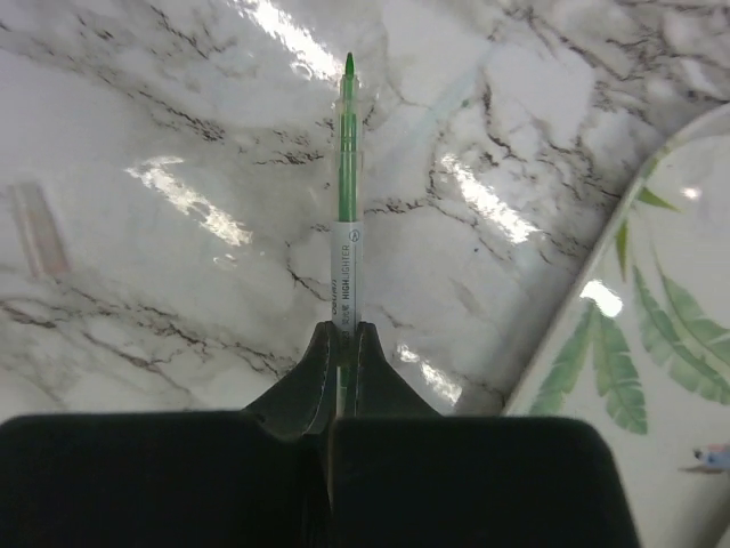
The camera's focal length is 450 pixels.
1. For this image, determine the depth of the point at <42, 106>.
15 centimeters
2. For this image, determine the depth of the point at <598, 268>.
17 centimeters
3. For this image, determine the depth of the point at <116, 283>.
17 centimeters
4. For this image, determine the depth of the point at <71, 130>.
16 centimeters
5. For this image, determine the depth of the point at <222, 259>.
17 centimeters
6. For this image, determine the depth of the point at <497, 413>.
19 centimeters
